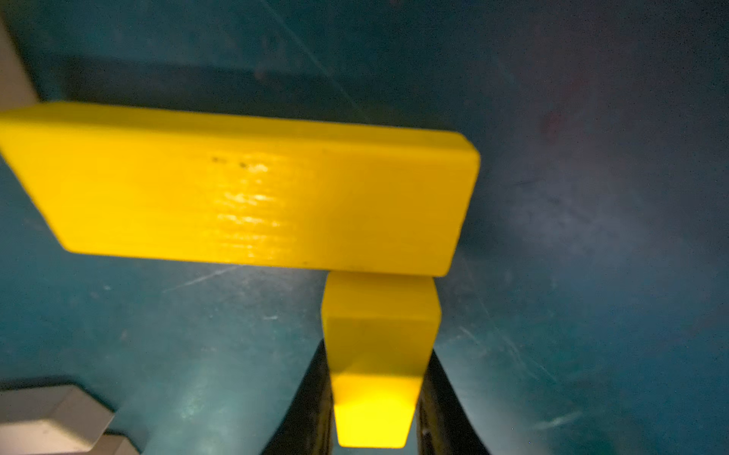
<question>How much farther away does the spot at pixel (68, 381) sit than the spot at pixel (595, 49) (cm)?</question>
<answer>6.3</answer>
<question>How far does the spot at pixel (428, 314) lie from the point of view of this shot (cm)?</question>
<answer>6.7</answer>
<question>does the spot at pixel (80, 336) sit further than 4.4 centimetres away from the lens
Write 1 for yes and 0 for no.</question>
<answer>1</answer>
